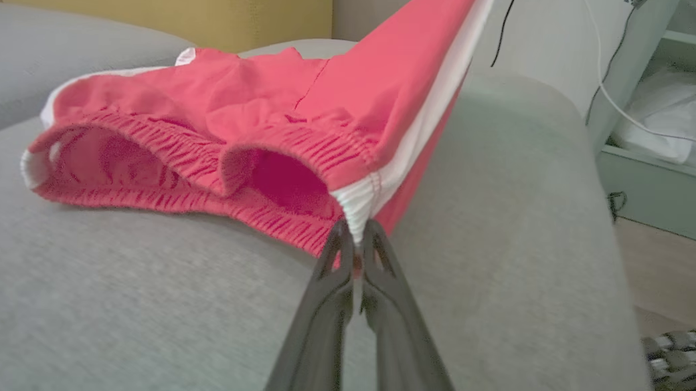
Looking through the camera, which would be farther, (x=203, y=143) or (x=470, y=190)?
(x=470, y=190)

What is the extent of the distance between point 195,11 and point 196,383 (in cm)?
76.3

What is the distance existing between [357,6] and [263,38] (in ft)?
0.970

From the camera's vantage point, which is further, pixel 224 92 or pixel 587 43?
pixel 587 43

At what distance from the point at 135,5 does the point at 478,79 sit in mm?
786

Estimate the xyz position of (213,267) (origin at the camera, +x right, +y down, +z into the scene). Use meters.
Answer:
(-0.058, 0.031, 0.141)

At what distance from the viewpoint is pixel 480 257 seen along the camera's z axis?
0.167m

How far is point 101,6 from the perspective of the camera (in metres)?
0.810

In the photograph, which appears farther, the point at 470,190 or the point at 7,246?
the point at 470,190

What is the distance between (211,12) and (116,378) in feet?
2.373

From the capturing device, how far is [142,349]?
11.1cm

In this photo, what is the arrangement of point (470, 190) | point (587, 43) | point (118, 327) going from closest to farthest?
point (118, 327), point (470, 190), point (587, 43)

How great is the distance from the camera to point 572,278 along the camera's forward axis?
162 millimetres

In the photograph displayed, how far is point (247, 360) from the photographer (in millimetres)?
112

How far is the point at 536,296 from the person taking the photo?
0.502ft

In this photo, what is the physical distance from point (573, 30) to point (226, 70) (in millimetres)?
911

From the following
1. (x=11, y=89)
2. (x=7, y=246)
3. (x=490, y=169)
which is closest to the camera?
(x=7, y=246)

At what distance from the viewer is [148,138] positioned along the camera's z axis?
0.499ft

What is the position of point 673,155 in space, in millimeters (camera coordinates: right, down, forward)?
(738, -92, 699)

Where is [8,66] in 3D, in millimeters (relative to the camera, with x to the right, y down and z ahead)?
(-465, -178, 437)

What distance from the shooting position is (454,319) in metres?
0.137

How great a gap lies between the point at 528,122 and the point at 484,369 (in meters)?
0.269

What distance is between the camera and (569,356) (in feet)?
0.419
